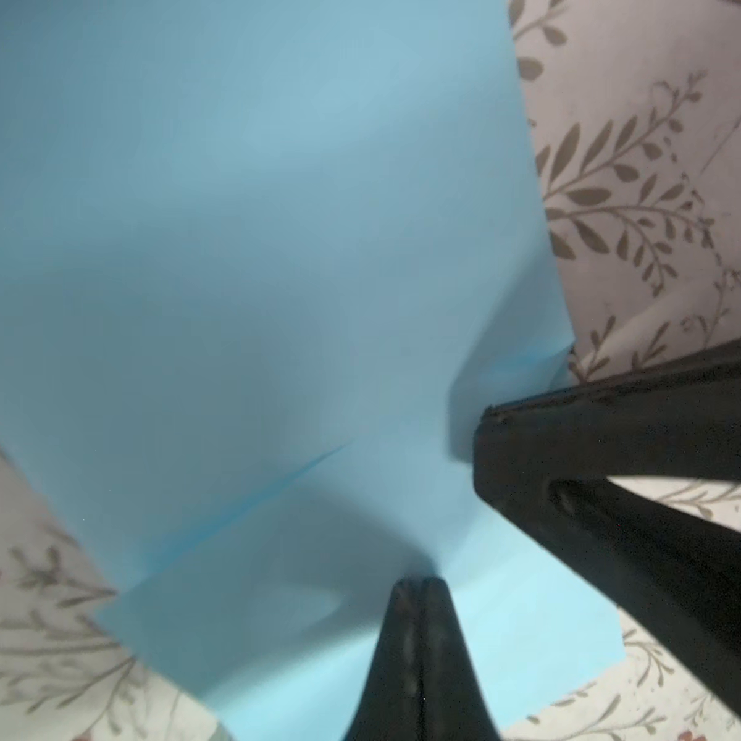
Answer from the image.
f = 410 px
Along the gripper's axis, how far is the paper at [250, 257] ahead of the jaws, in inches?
~0.3 inches
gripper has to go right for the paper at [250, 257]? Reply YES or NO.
NO
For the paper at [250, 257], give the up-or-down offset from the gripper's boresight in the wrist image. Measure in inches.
Up by 2.8 inches
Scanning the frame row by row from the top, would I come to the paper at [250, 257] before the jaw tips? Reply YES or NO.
YES
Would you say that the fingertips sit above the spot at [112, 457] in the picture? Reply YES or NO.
NO
